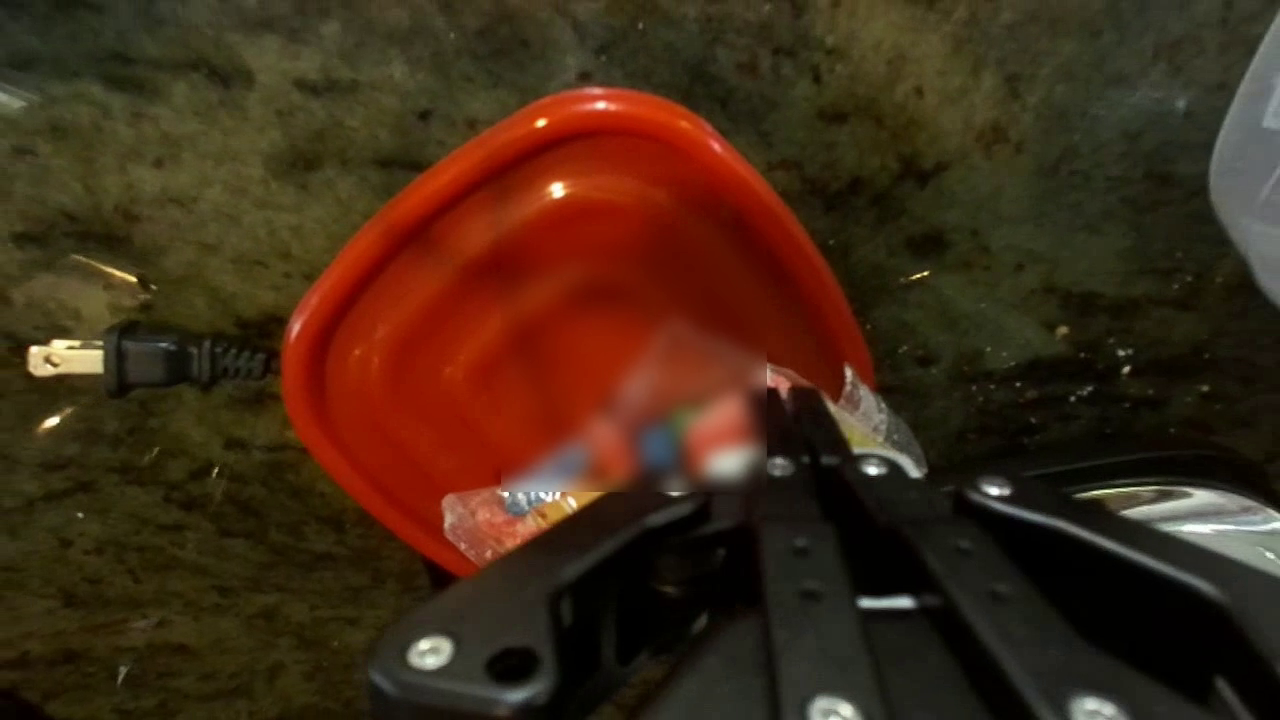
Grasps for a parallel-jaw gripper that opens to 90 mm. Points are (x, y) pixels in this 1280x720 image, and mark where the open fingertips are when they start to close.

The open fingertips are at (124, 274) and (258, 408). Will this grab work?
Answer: Yes

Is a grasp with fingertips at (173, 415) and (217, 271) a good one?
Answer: Yes

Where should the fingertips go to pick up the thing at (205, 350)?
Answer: [[198, 281], [221, 399]]

